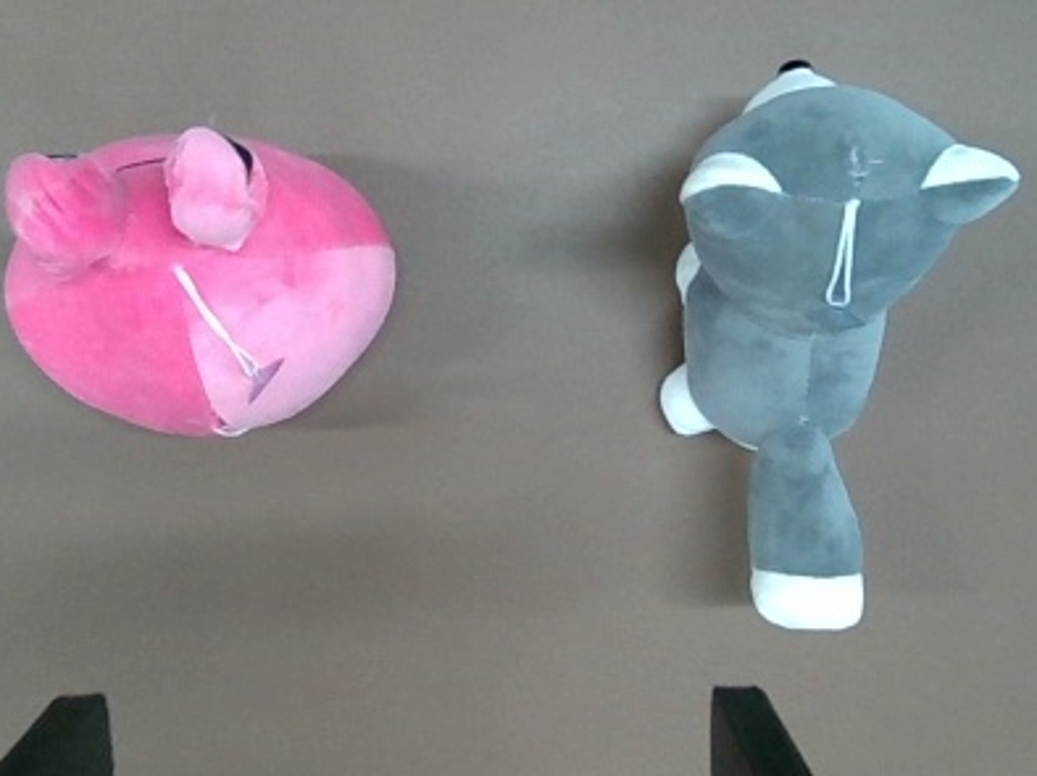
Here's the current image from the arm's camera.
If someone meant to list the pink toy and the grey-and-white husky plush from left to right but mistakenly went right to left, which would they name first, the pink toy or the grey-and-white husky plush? the grey-and-white husky plush
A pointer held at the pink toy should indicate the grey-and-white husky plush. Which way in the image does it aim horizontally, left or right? right
